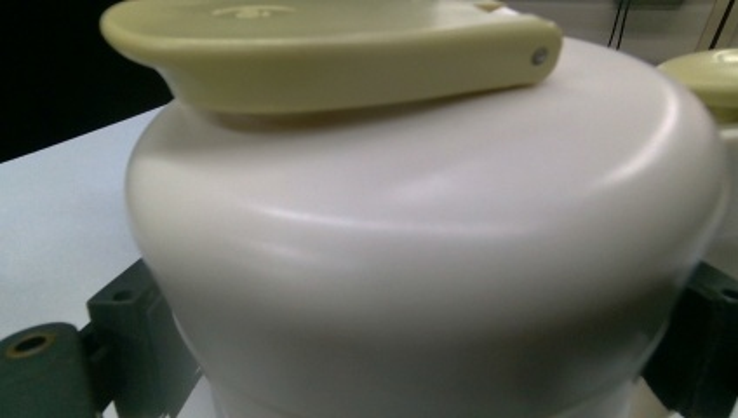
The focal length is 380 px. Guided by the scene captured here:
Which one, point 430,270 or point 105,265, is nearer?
point 430,270

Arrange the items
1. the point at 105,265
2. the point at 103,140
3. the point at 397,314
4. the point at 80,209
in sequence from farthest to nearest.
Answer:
the point at 103,140 > the point at 80,209 > the point at 105,265 > the point at 397,314

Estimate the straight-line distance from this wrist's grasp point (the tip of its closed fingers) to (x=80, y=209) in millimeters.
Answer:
240

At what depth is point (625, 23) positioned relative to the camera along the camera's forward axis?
3.591 feet

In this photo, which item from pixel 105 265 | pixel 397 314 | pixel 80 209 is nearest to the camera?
pixel 397 314

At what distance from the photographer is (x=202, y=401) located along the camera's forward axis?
132 millimetres

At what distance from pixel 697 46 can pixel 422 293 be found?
1416 mm

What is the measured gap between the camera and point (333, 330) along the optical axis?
0.140 feet

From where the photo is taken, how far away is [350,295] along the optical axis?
0.136ft

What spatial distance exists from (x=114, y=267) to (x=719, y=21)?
141.9cm

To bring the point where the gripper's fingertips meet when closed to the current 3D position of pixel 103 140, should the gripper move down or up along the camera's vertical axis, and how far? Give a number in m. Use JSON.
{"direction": "up", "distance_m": 0.068}

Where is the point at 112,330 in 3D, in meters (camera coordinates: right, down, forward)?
(-0.041, 0.019, 0.060)

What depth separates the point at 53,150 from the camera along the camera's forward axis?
331mm

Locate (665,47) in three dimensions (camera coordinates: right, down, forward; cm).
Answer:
(84.9, -45.9, 107.2)

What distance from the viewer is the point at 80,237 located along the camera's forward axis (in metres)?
0.223

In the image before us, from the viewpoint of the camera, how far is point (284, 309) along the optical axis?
0.043m

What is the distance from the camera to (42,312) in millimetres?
178

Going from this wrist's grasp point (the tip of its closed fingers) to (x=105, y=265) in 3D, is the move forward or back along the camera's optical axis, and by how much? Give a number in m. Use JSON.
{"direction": "forward", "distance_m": 0.089}

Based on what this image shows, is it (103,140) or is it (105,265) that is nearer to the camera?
(105,265)

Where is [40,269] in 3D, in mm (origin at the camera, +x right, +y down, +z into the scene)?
(-177, 33, 203)

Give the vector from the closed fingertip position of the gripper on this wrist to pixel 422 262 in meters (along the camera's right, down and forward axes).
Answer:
(-0.003, -0.001, -0.071)

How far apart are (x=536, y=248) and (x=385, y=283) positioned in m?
0.017

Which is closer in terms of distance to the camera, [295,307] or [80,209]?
[295,307]

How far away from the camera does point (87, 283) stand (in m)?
0.192

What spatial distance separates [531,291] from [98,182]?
0.322 metres

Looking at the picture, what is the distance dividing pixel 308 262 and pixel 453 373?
0.022 meters
